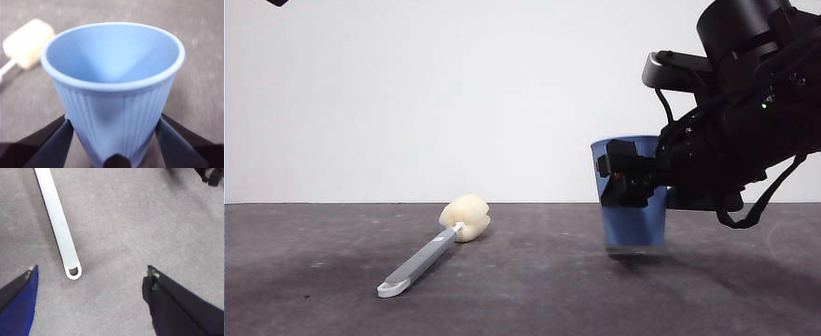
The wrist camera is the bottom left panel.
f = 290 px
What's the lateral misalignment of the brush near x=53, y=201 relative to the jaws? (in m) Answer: left by 0.050
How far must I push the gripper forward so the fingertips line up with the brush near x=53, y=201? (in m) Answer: 0.237
